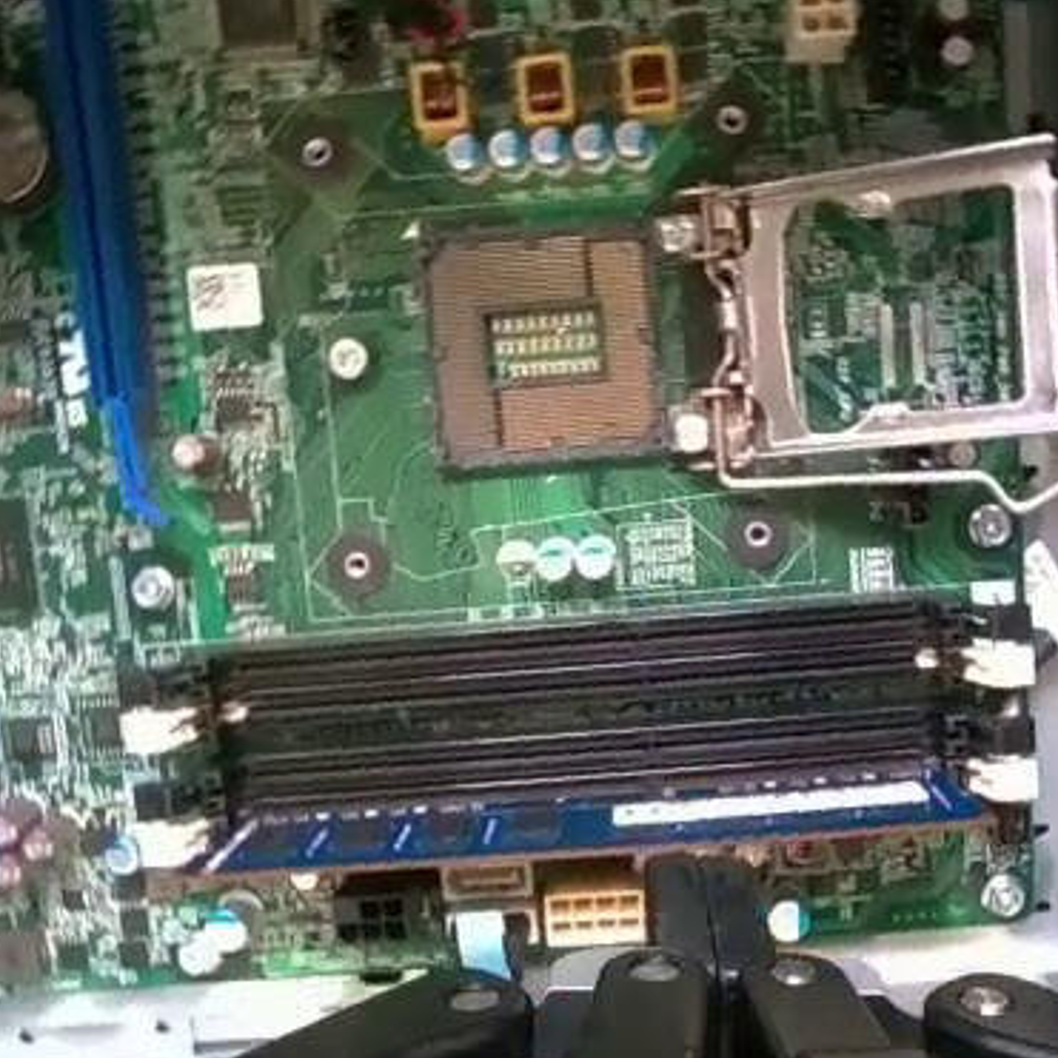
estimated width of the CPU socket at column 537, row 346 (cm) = 4.0
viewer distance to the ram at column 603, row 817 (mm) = 198
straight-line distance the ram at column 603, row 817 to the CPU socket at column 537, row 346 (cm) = 8.5
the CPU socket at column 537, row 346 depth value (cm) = 20.5
